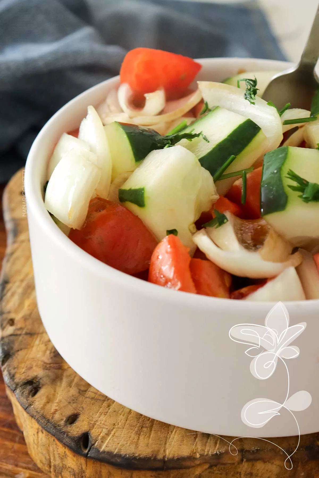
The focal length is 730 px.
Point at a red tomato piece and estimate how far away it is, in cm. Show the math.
Pixel: (116, 236)
Edges: (87, 217), (149, 260)
Size in the image = sqrt((149 - 87)^2 + (260 - 217)^2) = 75 px
Actual size: about 3.2 cm
Depth = focal length * actual size / size in the image = 730 * 3.2 / 75 = 31.1 cm
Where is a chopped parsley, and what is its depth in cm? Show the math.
Pixel: (244, 187)
Edges: (243, 203), (244, 170)
Size in the image = sqrt((244 - 243)^2 + (203 - 170)^2) = 33 px
Actual size: about 1.5 cm
Depth = focal length * actual size / size in the image = 730 * 1.5 / 33 = 33.2 cm
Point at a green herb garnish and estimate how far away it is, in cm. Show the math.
Pixel: (177, 138)
Edges: (155, 142), (204, 134)
Size in the image = sqrt((204 - 155)^2 + (142 - 134)^2) = 50 px
Actual size: about 2.3 cm
Depth = focal length * actual size / size in the image = 730 * 2.3 / 50 = 33.6 cm
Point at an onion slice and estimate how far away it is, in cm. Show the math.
Pixel: (246, 248)
Edges: (193, 236), (301, 261)
Size in the image = sqrt((301 - 193)^2 + (261 - 236)^2) = 111 px
Actual size: about 4.5 cm
Depth = focal length * actual size / size in the image = 730 * 4.5 / 111 = 29.6 cm
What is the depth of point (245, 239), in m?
0.31
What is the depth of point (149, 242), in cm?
31.4
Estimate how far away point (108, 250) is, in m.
0.31
